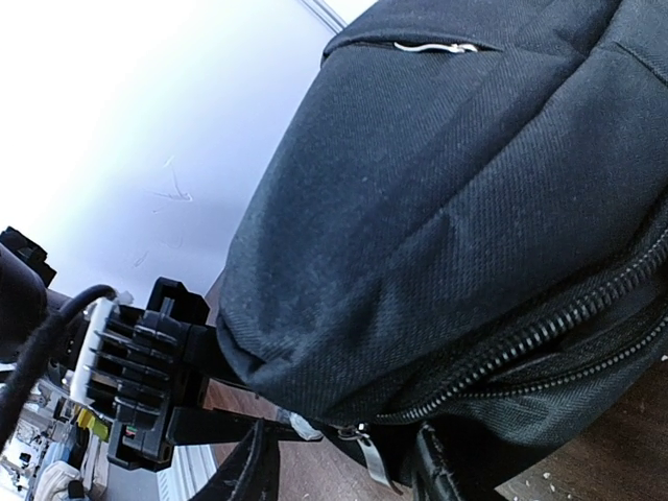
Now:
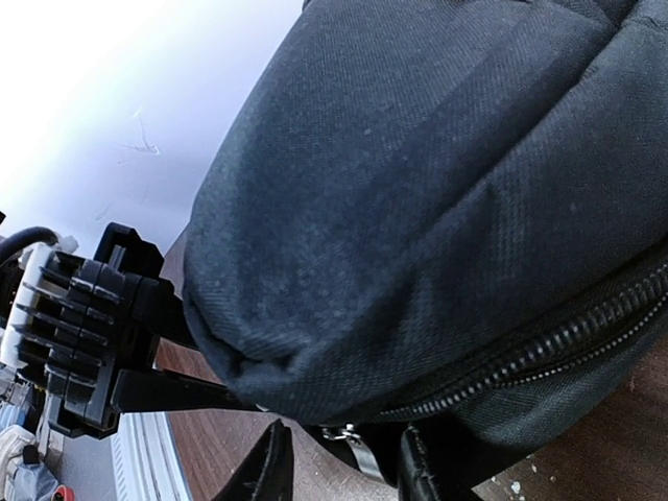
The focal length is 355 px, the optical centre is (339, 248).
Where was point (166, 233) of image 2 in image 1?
[204, 276]
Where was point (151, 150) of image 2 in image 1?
[185, 197]
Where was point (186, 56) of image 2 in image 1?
[211, 105]
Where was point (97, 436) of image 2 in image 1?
[153, 469]
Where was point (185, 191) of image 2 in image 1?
[220, 235]
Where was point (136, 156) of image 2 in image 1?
[170, 203]
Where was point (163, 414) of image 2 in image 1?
[209, 450]
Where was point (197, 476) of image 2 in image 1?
out of view
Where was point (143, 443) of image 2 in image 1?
[189, 477]
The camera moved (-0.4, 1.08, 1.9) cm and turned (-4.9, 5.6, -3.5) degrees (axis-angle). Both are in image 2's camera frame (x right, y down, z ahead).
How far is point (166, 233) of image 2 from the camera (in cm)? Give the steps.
In image 1: (204, 276)
Lens distortion: too large to triangulate
Estimated depth ≈ 63.8 cm
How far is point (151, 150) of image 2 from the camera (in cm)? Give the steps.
In image 1: (185, 197)
Lens distortion: too large to triangulate
Estimated depth ≈ 58.5 cm
